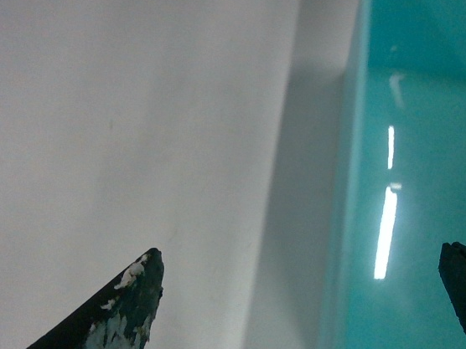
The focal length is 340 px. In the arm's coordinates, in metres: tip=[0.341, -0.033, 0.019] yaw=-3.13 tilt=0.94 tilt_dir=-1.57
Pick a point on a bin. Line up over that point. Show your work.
Bin: at (436, 141)
Where the gripper would land: (291, 293)
Gap right in the image ≈ 0.101 m
Gap up in the image ≈ 0.095 m
Image right, in the arm's axes = (cos(yaw), sin(yaw)) = (cos(-3.13), sin(-3.13)) = (-1.000, -0.012)
Image up, in the arm's axes = (-sin(yaw), cos(yaw)) = (0.012, -1.000)
Move = gap right * image right + gap up * image up = 0.101 * (-1.000, -0.012) + 0.095 * (0.012, -1.000) = (-0.100, -0.096) m
Target = tip + move = (0.341, -0.033) + (-0.100, -0.096) = (0.241, -0.129) m
Distance to move = sqrt((-0.100)^2 + (-0.096)^2) = 0.139 m
Lined up before moving (within 0.02 m)? 0.139 >= 0.02, so no
